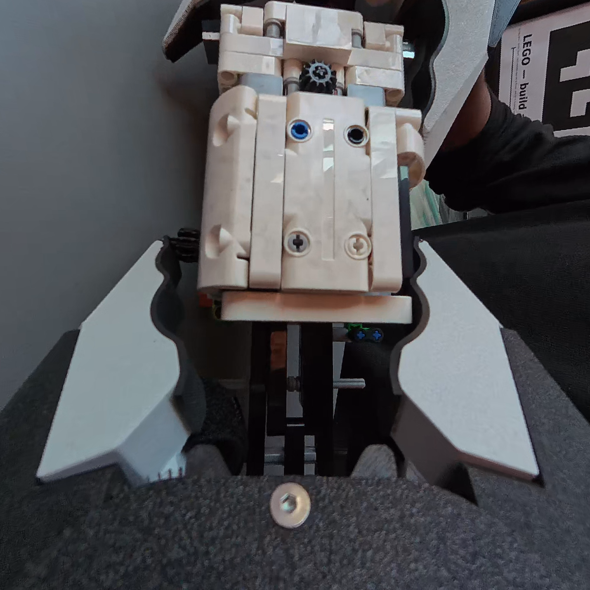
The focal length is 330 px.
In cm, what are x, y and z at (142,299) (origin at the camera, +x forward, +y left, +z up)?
(9.7, 4.4, -0.1)

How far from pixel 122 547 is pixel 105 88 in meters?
0.14

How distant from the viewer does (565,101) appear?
525 mm

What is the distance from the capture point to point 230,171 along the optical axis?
87 millimetres

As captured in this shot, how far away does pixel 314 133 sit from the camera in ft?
0.29

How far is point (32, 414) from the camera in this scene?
0.224 ft

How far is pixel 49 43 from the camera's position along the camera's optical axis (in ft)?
0.35

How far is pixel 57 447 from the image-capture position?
6.3 centimetres

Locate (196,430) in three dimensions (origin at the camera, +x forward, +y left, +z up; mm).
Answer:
(78, 22, -31)

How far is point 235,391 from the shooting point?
162 millimetres

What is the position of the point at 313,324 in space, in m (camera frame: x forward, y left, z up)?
(0.120, -0.007, -0.010)

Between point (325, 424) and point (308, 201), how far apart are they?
0.08 meters

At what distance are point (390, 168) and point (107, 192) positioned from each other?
104 millimetres

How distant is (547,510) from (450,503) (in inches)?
0.68

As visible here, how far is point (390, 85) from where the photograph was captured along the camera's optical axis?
107mm

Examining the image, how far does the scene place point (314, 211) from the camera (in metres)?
0.09
